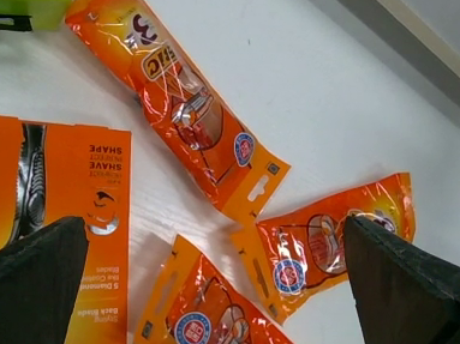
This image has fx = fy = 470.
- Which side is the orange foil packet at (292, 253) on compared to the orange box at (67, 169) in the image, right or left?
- Right
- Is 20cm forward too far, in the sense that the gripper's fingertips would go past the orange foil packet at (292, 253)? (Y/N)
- Y
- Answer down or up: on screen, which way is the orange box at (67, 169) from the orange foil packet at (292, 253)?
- Up
